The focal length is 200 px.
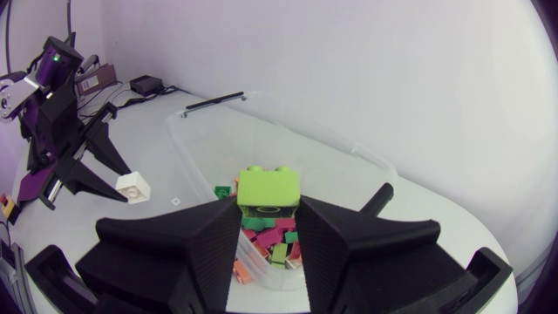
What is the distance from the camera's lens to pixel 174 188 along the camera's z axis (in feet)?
1.260

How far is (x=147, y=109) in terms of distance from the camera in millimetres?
692

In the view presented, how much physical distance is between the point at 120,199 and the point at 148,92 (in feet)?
2.746

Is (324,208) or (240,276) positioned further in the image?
(240,276)

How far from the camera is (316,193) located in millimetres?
324

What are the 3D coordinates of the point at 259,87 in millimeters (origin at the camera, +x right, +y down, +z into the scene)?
(-37, -185, 599)

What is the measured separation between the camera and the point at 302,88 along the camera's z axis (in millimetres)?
518

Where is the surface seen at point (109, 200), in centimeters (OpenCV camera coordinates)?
(-36.8, 12.1, 32.8)

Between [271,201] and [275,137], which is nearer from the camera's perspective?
[271,201]

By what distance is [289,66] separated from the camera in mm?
508

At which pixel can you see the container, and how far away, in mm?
(331, 157), 284 mm

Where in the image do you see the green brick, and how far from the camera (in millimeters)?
[268,189], 92 millimeters

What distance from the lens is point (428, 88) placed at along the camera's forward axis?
1.062 feet

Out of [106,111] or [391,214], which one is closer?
[106,111]

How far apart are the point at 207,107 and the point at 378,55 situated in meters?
0.377

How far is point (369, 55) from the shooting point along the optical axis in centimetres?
37.6

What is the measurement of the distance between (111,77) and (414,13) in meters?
2.380

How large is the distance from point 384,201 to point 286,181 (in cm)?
12.2

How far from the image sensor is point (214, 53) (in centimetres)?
63.1
